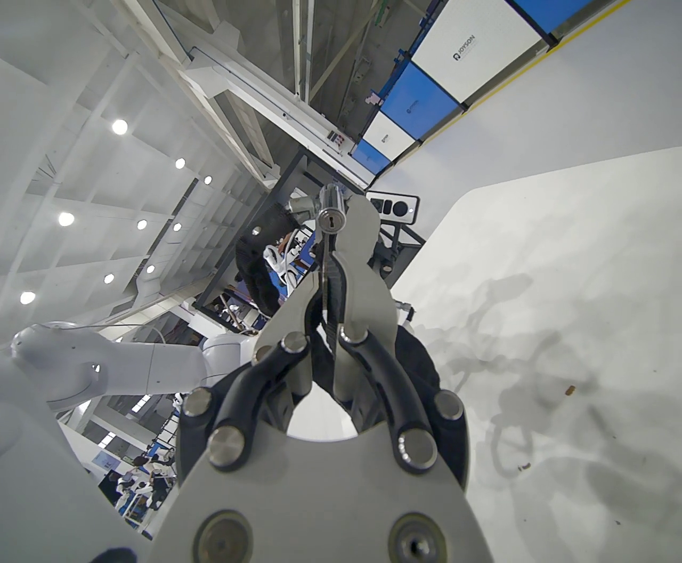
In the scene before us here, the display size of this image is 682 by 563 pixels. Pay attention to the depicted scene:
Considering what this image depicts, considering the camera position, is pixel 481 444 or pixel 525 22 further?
pixel 525 22

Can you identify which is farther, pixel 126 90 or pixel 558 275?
pixel 126 90

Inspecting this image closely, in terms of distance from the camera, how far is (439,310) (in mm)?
465

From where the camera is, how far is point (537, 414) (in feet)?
0.765

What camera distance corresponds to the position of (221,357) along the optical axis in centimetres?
46.5

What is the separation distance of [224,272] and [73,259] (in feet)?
15.425

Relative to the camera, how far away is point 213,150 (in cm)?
559.0

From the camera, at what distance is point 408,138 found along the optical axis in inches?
186.48

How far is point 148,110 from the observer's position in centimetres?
370.4

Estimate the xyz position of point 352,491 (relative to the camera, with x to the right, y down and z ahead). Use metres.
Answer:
(0.004, 0.044, 0.049)

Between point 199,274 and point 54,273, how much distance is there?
11.540 feet

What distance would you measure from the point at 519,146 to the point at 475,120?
5.438 ft

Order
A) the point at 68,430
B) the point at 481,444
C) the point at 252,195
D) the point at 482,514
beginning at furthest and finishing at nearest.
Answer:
1. the point at 252,195
2. the point at 68,430
3. the point at 481,444
4. the point at 482,514

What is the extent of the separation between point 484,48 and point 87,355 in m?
4.388

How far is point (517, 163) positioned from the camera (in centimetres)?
179.2

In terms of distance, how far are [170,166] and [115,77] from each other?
184.5 centimetres

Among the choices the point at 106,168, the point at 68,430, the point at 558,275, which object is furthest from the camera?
the point at 68,430

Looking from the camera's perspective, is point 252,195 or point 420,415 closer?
point 420,415

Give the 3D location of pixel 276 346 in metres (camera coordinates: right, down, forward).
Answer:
(-0.019, 0.025, 0.084)

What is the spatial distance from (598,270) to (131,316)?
7.554 m

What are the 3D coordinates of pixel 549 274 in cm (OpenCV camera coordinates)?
(27.8, 0.3, 31.2)

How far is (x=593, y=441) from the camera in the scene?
183 millimetres

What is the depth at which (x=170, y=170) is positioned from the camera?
4795 millimetres
